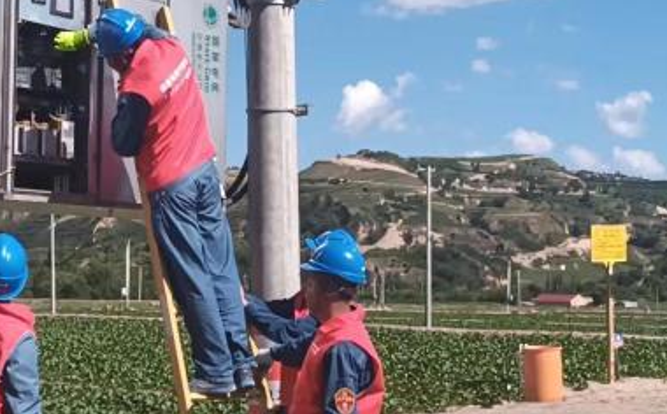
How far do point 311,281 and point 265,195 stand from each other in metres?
1.40

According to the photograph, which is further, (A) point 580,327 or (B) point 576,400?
(A) point 580,327

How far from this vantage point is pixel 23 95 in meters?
6.92

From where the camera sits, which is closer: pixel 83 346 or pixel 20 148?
pixel 20 148

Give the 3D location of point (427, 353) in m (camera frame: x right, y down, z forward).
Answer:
(2.62, 4.12, 34.72)

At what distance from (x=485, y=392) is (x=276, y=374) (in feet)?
57.1

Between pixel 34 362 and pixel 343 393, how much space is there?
1.49 m

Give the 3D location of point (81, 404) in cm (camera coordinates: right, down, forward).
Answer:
(-448, 351, 2159)

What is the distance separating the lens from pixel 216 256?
6576mm

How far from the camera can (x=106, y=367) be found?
3000 cm

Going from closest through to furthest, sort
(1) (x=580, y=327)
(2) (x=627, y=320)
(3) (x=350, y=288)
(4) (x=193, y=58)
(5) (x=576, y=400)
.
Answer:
(3) (x=350, y=288), (4) (x=193, y=58), (5) (x=576, y=400), (1) (x=580, y=327), (2) (x=627, y=320)

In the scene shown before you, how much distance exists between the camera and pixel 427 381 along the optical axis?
27.4 meters

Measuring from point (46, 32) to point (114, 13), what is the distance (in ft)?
2.52

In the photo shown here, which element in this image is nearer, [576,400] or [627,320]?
[576,400]

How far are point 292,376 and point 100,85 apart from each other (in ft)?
6.70

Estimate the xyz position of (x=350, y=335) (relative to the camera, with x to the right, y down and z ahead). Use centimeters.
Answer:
(8, 63, 605)

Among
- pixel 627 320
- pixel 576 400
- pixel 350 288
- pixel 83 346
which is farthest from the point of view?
pixel 627 320

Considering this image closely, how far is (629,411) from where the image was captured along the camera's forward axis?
2229 centimetres

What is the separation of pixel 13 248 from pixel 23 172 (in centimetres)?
121

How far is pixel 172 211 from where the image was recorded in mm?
6324

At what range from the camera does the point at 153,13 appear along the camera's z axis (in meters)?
7.37

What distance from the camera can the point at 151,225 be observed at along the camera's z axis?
6406 mm

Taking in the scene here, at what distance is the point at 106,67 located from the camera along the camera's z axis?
722cm
